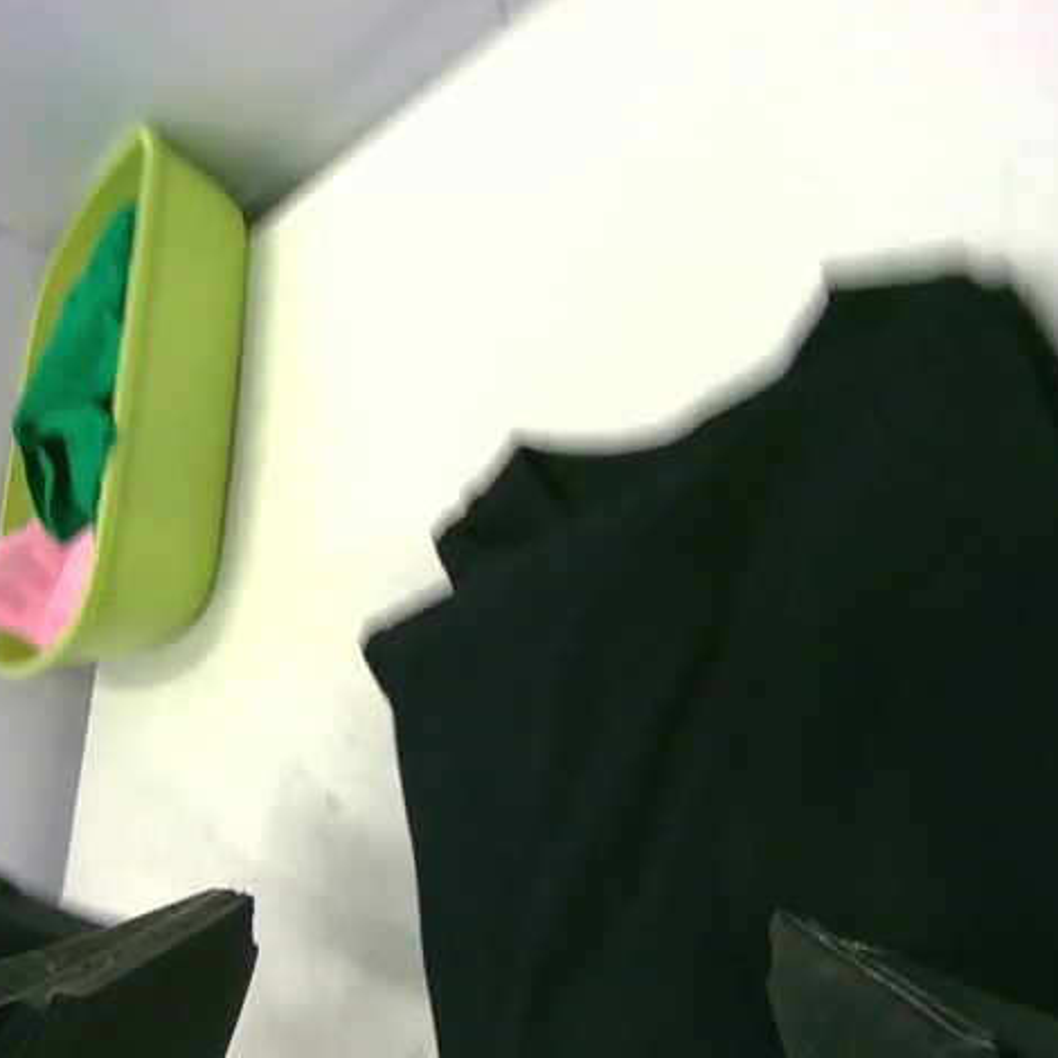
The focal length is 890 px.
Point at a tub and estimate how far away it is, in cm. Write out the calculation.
Position in the image: (156, 406)
Endpoints: (95, 660), (163, 143)
Span in pixels = √((163 - 95)² + (660 - 143)²) = 521 px
True span ≈ 31.4 cm
Distance = focal length · true span / span in pixels = 890 · 31.4 / 521 = 53.6 cm
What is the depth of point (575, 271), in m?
0.317
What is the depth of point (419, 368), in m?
0.389
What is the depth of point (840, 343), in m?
0.228
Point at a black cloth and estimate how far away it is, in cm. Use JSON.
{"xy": [829, 698], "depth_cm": 20.9}
